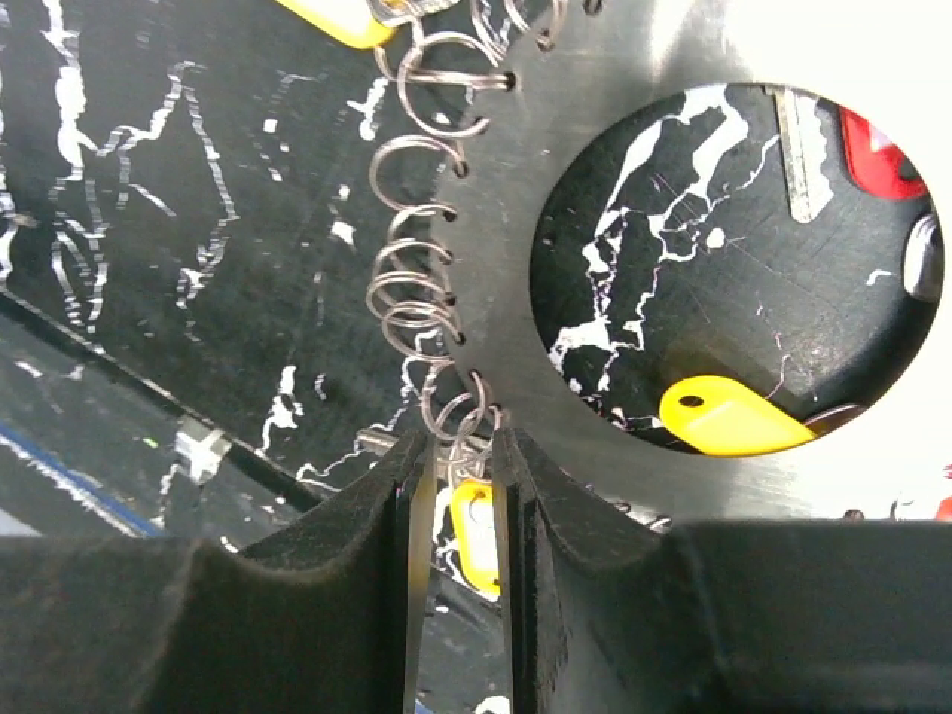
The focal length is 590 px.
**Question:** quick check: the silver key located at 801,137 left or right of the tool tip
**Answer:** Right.

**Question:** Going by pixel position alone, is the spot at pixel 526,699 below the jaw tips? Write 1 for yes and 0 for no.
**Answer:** 1.

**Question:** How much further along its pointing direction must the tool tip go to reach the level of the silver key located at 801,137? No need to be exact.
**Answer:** Around 3 centimetres.

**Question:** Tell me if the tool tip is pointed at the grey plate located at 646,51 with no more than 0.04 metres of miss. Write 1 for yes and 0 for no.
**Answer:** 0

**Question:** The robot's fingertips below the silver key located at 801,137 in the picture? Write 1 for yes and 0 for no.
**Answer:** 1.

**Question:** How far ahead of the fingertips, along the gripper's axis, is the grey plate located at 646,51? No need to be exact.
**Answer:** Around 5 centimetres.

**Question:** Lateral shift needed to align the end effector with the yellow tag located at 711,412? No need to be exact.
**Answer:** Right 6 centimetres.

